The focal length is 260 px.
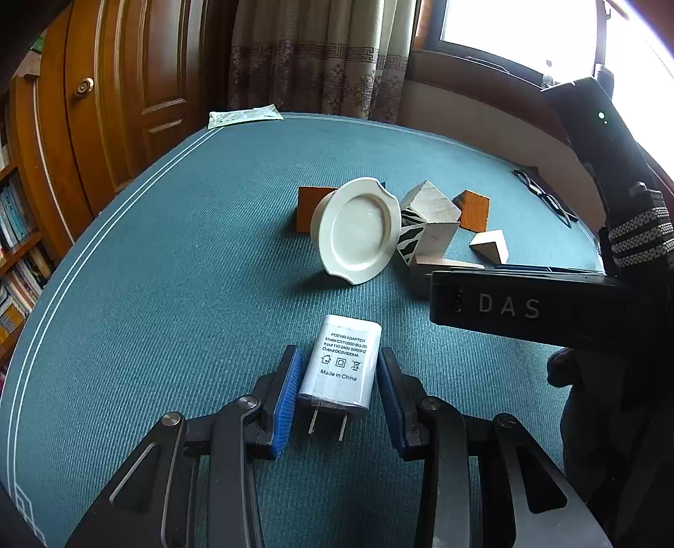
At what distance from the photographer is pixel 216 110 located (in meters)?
0.760

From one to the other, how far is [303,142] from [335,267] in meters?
0.271

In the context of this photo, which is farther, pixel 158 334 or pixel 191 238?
pixel 191 238

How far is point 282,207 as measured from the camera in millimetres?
214

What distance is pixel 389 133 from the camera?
0.412m

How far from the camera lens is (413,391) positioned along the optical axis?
84mm

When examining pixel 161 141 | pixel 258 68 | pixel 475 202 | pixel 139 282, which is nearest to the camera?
pixel 139 282

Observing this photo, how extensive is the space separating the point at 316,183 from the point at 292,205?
5.1 cm

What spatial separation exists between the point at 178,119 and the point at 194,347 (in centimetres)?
100.5

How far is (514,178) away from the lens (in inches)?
15.33

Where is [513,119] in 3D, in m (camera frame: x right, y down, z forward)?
(0.452, -0.427, 0.445)

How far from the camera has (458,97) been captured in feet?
1.678

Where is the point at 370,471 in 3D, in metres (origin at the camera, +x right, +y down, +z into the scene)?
(0.014, 0.083, 0.093)

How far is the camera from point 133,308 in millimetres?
129

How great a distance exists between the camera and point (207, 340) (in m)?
0.126

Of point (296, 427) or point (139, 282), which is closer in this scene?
point (296, 427)

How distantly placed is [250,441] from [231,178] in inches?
10.03

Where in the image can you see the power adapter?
[341, 365]
